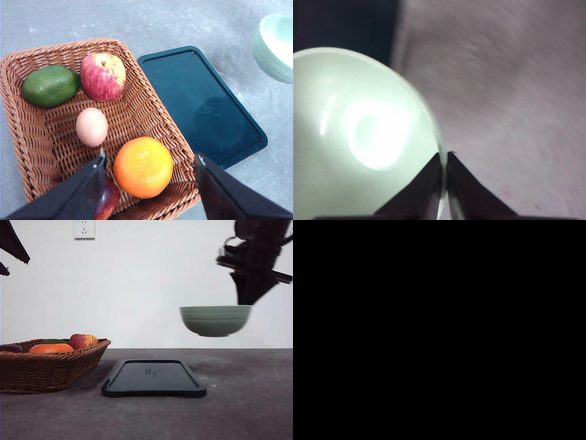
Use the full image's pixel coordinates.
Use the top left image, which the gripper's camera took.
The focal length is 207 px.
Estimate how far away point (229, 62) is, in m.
0.50
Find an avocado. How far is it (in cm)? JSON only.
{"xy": [50, 85], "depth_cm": 29.5}
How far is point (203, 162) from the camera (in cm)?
11.1
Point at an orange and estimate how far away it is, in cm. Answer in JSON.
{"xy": [142, 167], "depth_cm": 25.2}
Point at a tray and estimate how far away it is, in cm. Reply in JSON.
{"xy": [201, 105], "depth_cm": 40.9}
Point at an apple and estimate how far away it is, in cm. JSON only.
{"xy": [103, 76], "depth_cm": 30.3}
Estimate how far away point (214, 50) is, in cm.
51.3
